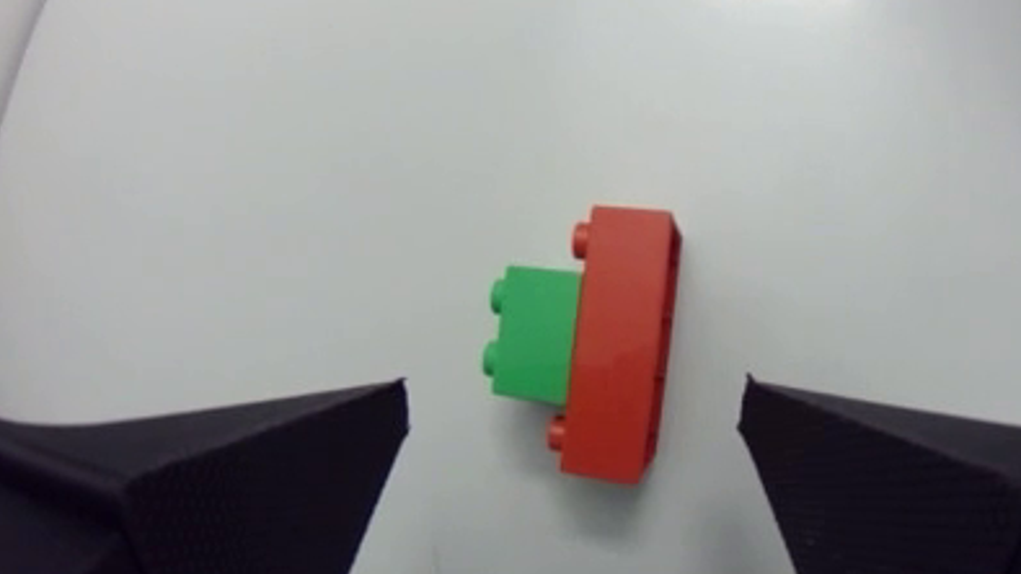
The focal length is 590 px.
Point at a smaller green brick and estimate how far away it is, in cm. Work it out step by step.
Position in the image: (536, 296)
Opposite edges: (522, 398), (538, 269)
Apparent span = sqrt((538 - 522)**2 + (398 - 269)**2) = 130 px
Physical span ~ 3.0 cm
Depth = focal length * physical span / apparent span = 590 * 3.0 / 130 = 13.6 cm
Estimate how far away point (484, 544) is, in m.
0.16
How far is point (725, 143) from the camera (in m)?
0.16
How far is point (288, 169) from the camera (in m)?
0.20
